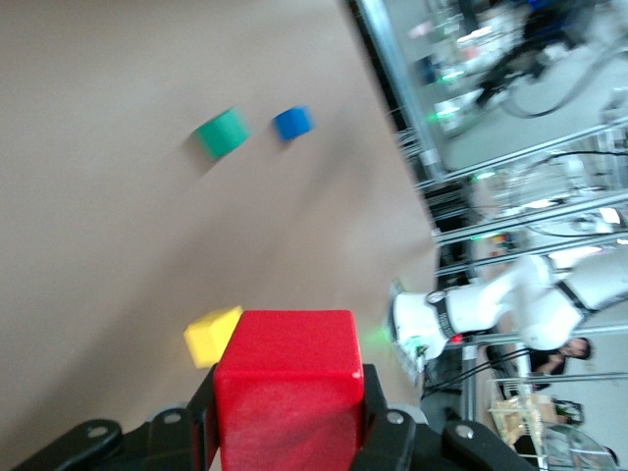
How wide do my fingers need to spread to hold the blue block seen at (x=295, y=122)?
a: 119 mm
b: 65 mm
-> b
When you look at this picture and think about how far things are from the camera, which would you say is nearer, the red block seen at (x=288, y=380) or the blue block seen at (x=295, y=122)?
a: the red block
b: the blue block
-> a
